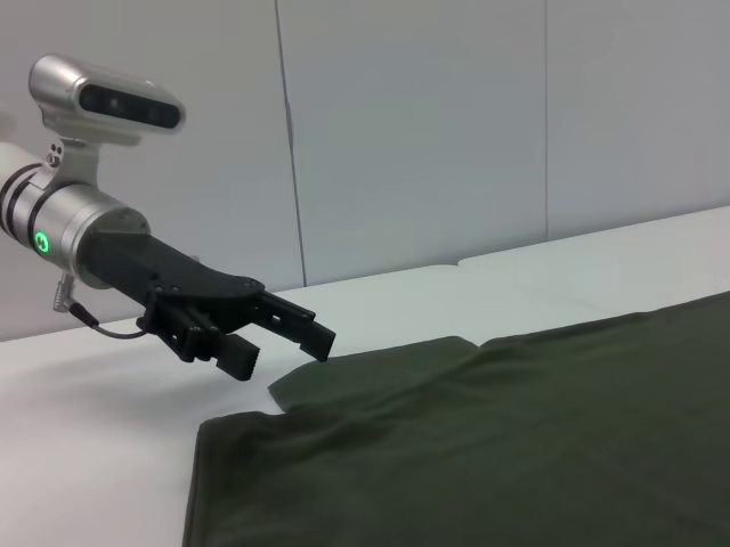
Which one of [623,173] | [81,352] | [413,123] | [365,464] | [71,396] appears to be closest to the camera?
[365,464]

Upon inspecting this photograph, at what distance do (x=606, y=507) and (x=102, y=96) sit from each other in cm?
40.8

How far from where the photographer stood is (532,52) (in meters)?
0.956

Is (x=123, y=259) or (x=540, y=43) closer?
(x=123, y=259)

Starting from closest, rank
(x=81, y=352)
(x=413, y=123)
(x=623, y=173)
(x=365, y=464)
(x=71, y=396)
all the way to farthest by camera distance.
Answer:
(x=365, y=464) < (x=71, y=396) < (x=81, y=352) < (x=413, y=123) < (x=623, y=173)

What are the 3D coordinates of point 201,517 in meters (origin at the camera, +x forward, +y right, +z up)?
(0.383, -0.094, -0.134)

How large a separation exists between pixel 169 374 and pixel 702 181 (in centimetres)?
91.9

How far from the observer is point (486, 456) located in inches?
16.55

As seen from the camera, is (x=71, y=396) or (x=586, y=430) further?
(x=71, y=396)

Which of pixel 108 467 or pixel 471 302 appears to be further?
pixel 471 302

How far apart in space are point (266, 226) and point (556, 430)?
19.44 inches

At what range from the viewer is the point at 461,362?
562mm

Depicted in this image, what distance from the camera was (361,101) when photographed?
86.1cm

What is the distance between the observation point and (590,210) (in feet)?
3.496

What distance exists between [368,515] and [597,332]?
337 mm

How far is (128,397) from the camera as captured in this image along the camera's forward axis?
57.0 cm

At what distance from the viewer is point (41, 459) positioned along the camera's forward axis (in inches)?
18.73

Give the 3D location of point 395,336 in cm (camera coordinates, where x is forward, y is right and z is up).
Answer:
(66.9, 2.3, -6.0)

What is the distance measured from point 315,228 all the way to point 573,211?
16.56 inches

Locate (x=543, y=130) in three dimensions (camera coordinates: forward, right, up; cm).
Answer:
(99.4, 24.6, 20.8)

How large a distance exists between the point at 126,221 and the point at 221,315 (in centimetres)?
10.8

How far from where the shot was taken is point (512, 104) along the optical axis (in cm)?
96.2

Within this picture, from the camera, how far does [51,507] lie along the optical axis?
41.7 centimetres
